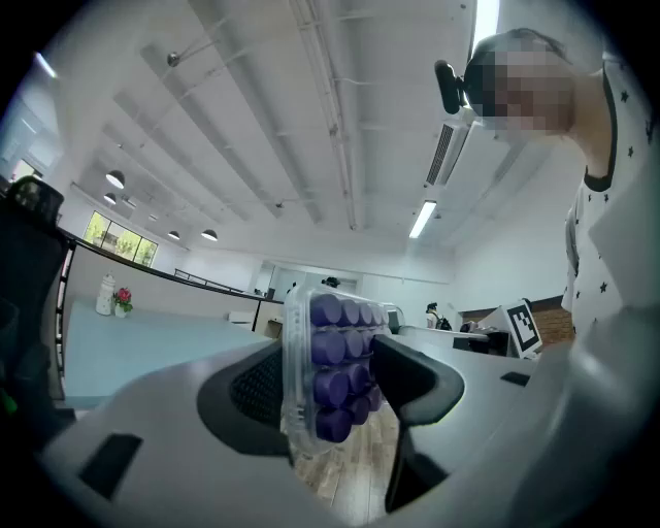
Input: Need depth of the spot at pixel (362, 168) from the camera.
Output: About 2.55 m
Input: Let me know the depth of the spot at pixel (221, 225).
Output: About 5.55 m
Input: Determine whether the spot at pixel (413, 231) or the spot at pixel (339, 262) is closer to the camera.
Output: The spot at pixel (413, 231)
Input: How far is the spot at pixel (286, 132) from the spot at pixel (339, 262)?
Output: About 3.23 m
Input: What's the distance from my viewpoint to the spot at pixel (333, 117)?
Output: About 1.70 m
